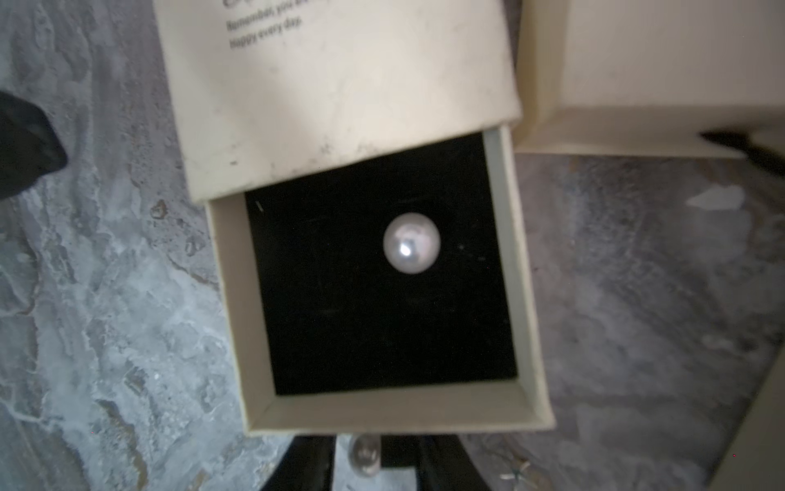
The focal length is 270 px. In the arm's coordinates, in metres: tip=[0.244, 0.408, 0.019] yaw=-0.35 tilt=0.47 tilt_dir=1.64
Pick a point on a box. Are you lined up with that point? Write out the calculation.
Box: at (312, 87)
Where the gripper would land: (381, 390)
Error right in the image: about -0.010 m
Error up in the image: about 0.084 m
Image right, in the arm's axes = (cos(yaw), sin(yaw)) = (cos(-0.35), sin(-0.35)) = (0.939, -0.343)
Image up, in the arm's axes = (-sin(yaw), cos(yaw)) = (0.343, 0.939)
Move = error right * image right + error up * image up = -0.010 * (0.939, -0.343) + 0.084 * (0.343, 0.939) = (0.019, 0.082) m
Goal = tip + move = (0.244, 0.408) + (0.019, 0.082) = (0.263, 0.490) m
Length of the move = sqrt(0.019^2 + 0.082^2) = 0.084 m
Lined up (within 0.02 m)? 0.084 >= 0.02, so no
